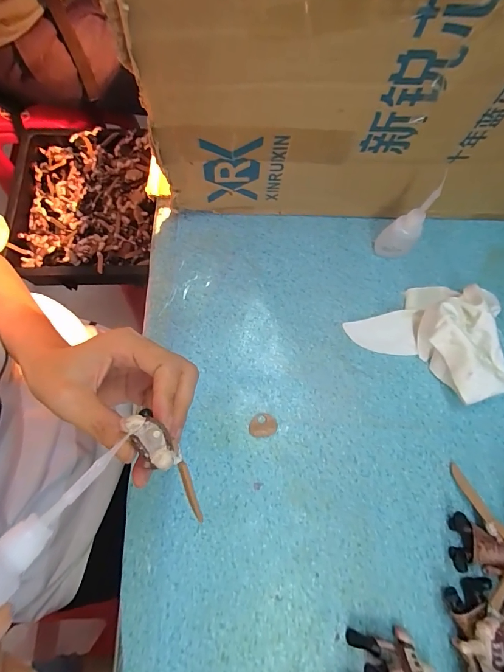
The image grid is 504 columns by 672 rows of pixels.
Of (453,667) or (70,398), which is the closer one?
(70,398)

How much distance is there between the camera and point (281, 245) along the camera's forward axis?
36.3 cm

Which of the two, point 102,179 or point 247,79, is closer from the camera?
point 247,79

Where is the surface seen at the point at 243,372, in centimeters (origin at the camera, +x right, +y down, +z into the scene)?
(-0.8, 3.3, 32.7)

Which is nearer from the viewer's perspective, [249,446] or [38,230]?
[249,446]

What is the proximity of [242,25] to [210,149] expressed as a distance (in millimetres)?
93

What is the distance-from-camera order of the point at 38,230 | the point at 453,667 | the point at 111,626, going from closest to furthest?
1. the point at 453,667
2. the point at 38,230
3. the point at 111,626

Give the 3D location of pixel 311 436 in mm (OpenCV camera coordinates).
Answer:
(53, 87, 317)

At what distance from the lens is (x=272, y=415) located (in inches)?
12.61

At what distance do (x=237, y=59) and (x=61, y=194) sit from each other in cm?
58.6

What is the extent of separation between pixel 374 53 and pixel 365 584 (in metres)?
0.376

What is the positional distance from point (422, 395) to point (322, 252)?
0.551 ft

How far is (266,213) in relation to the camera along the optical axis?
36.5cm

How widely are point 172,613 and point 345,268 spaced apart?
33.4 centimetres

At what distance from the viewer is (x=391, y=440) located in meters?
0.317

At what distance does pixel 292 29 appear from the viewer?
0.607 feet

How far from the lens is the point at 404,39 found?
189 millimetres

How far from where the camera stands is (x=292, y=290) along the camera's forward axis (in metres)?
0.351

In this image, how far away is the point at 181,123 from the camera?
0.785 feet

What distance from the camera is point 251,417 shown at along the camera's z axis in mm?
318

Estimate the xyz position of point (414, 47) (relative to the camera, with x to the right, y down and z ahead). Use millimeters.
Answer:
(95, -169, 193)

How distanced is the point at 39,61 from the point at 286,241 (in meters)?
0.608

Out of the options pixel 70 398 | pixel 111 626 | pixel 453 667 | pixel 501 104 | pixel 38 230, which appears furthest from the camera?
pixel 111 626
